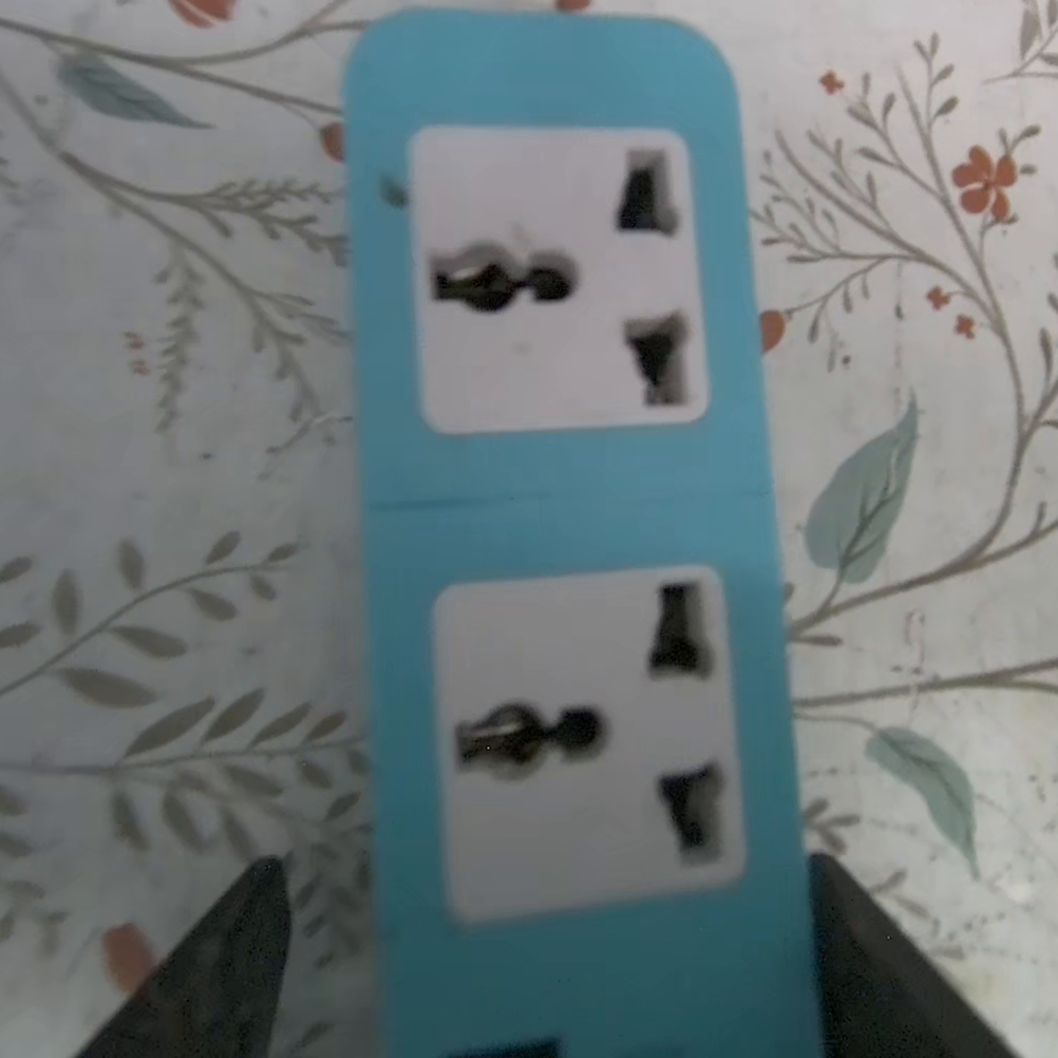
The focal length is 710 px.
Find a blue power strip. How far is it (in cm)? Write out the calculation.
Pixel: (579, 517)
Edges: (366, 581), (778, 560)
Apparent size = √((778 - 366)² + (581 - 560)²) = 413 px
Physical size ≈ 4.6 cm
Depth = focal length × physical size / apparent size = 710 × 4.6 / 413 = 7.9 cm
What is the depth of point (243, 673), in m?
0.10
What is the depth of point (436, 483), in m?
0.08
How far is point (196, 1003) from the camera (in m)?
0.07
